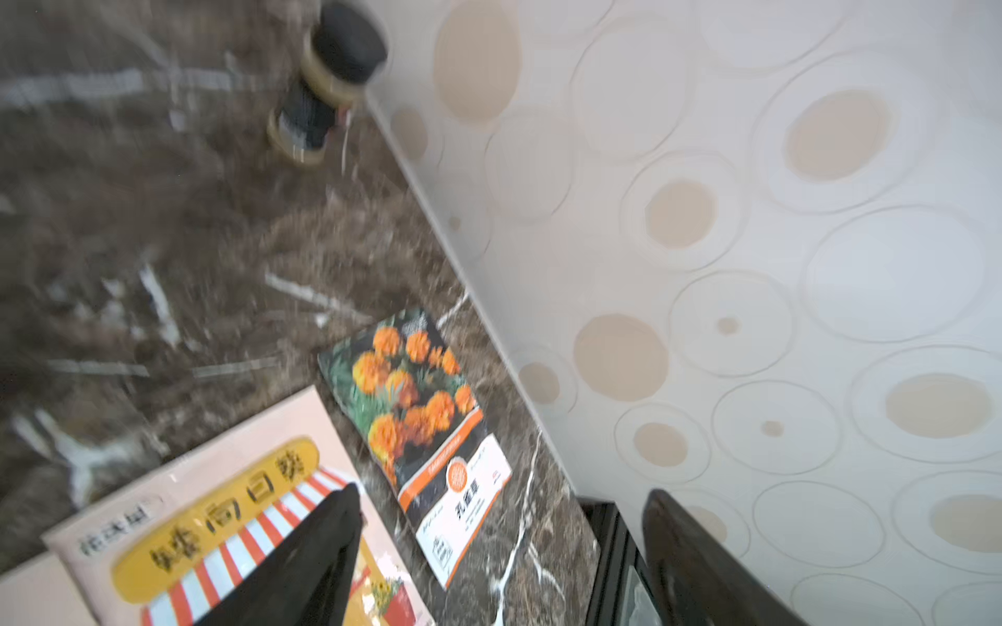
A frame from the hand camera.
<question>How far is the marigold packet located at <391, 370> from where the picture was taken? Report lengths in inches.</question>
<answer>approximately 11 in</answer>
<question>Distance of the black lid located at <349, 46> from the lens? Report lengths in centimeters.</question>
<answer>approximately 20 cm</answer>
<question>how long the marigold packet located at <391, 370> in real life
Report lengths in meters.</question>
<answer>approximately 0.18 m</answer>
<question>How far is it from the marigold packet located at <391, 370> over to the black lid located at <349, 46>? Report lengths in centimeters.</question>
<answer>approximately 20 cm</answer>
